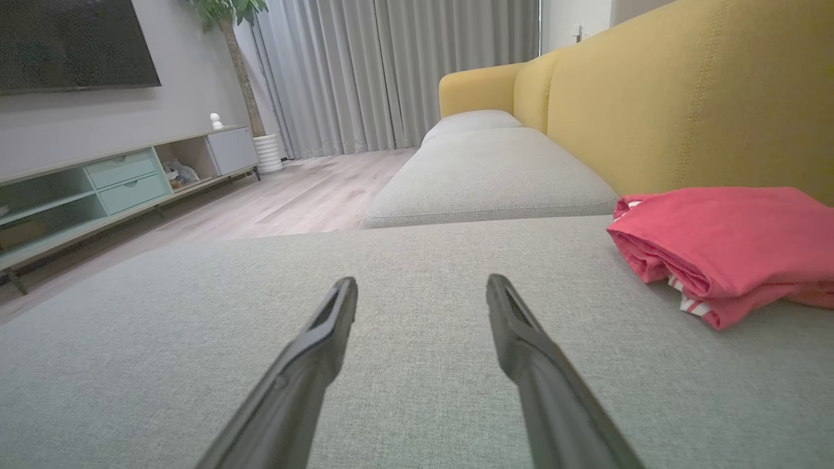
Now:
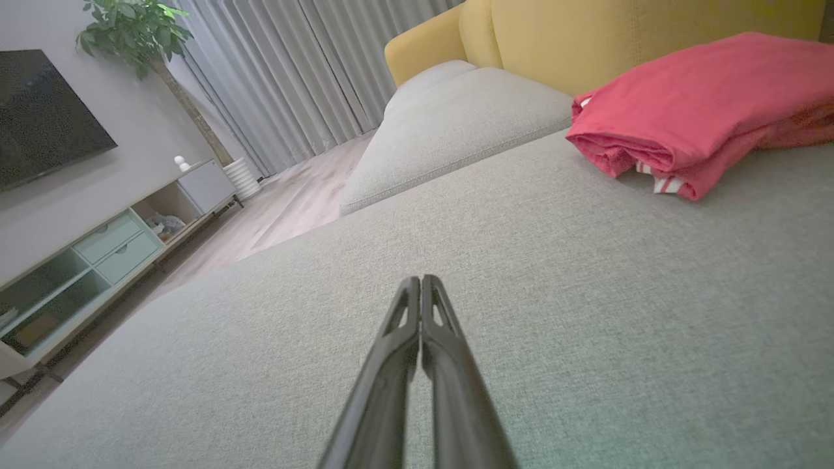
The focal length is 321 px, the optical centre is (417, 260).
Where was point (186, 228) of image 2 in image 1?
[198, 183]
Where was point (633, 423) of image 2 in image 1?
out of view
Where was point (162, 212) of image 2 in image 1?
[181, 160]
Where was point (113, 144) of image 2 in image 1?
[157, 83]
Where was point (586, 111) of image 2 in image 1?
[632, 212]
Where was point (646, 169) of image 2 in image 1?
[678, 286]
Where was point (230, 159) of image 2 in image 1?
[263, 132]
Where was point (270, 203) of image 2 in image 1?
[287, 185]
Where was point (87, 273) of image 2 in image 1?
[89, 196]
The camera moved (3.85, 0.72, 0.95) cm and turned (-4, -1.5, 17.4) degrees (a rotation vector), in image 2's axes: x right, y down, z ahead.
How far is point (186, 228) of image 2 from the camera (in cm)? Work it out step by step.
In image 1: (198, 183)
Lens distortion: small
Corrected for the turn = (198, 183) rotated by (4, 1.5, -17.4) degrees = (191, 229)
Parallax in x = 191 - 186 = 5 px, too small to triangulate
Depth ≈ 238.9 cm
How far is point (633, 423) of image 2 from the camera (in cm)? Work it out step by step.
In image 1: out of view, so can't triangulate
Depth ≈ 13.7 cm
